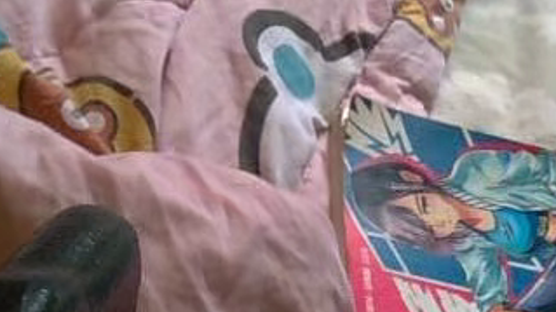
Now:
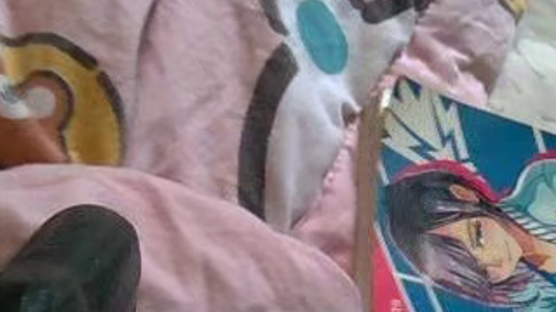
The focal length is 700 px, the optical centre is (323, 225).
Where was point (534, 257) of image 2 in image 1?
[469, 219]
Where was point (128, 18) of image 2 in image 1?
[152, 61]
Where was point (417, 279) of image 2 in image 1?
[379, 235]
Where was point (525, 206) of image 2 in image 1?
[460, 184]
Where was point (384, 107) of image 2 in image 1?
[345, 118]
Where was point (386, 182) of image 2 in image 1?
[350, 170]
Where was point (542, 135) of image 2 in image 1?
[470, 133]
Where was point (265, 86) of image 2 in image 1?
[254, 106]
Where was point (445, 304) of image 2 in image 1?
[402, 251]
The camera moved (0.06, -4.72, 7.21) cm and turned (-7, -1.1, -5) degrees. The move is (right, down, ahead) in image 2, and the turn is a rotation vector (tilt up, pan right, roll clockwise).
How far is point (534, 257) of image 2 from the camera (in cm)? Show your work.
Same point in image 1: (469, 219)
Lens distortion: small
Corrected for the turn = (469, 219) rotated by (7, 1.1, 5) degrees = (488, 146)
Parallax in y = 146 - 257 = -111 px
Pixels from centre = 146 - 225 = -79 px
Depth = (focal length * move down - pixels from centre * move ahead) / parallax = (700 * (-4.72) - (-79) * 7.21) / (-111) = (-3304 - (-569.59)) / (-111) = -2734.41 / (-111) = 24.6 cm
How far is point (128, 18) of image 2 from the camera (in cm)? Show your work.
Same point in image 1: (152, 61)
Lens distortion: small
Corrected for the turn = (152, 61) rotated by (7, 1.1, 5) degrees = (179, -46)
Parallax in y = -46 - 18 = -64 px
Pixels from centre = -46 - 225 = -271 px
Depth = (focal length * move down - pixels from centre * move ahead) / parallax = (700 * (-4.72) - (-271) * 7.21) / (-64) = (-3304 - (-1953.91)) / (-64) = -1350.09 / (-64) = 21.1 cm
